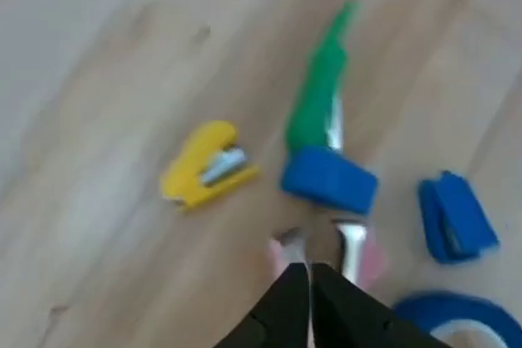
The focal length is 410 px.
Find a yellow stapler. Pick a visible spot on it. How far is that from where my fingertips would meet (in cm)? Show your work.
Where the fingertips would meet: at (310, 280), depth ≈ 11.0 cm
Yellow stapler: at (210, 169), depth ≈ 16.5 cm
Ahead = object depth − fingertip depth = 16.5 − 11.0 = 5.5 cm
Right of the fingertips ≈ -3.5 cm
Down from the fingertips ≈ -3.5 cm
Straight-line distance = √(ahead² + right² + down²) = √(5.5² + (-3.5)² + (-3.5)²) = 7.4 cm
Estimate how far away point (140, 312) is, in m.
0.171
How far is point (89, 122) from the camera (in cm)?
17.4
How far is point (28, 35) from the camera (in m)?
0.174
